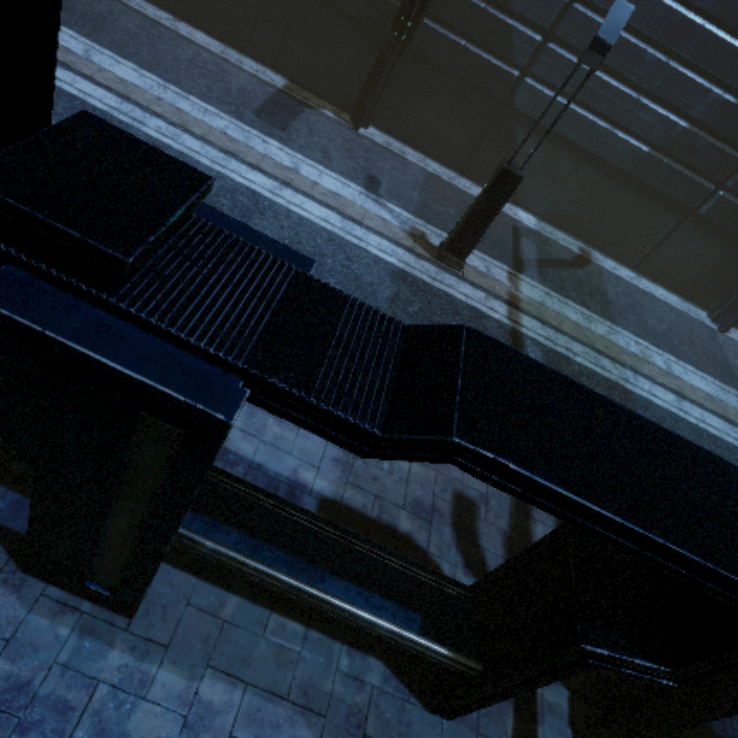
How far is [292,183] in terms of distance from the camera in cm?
1124

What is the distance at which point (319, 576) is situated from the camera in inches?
222

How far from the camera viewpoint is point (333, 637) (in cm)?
621

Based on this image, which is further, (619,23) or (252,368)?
(619,23)

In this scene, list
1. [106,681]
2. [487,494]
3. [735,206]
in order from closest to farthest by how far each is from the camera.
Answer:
1. [106,681]
2. [487,494]
3. [735,206]

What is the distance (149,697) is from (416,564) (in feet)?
9.06

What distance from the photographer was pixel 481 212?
10917 millimetres

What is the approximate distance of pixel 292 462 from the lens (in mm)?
7237

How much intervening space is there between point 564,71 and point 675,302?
7.51m

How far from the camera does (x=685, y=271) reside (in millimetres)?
16204

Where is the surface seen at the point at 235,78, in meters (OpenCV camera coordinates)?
(-3.39, -7.42, 13.15)

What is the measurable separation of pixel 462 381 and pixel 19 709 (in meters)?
4.46

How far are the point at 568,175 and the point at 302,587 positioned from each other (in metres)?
13.6

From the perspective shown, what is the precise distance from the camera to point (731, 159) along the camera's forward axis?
13.7 metres

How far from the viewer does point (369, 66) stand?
13.9 m

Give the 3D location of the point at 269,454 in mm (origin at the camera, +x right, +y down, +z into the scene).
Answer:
(-1266, 1033, 7164)

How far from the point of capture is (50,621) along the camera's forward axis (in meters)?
5.15

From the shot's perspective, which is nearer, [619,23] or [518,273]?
[619,23]

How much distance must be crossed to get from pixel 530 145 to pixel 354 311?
1279 centimetres

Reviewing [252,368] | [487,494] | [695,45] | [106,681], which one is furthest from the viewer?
[695,45]

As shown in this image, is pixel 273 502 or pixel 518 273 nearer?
pixel 273 502

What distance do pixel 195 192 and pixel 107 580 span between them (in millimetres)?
3597

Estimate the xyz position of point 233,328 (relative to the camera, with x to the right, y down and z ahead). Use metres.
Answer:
(-0.85, -0.27, 3.41)
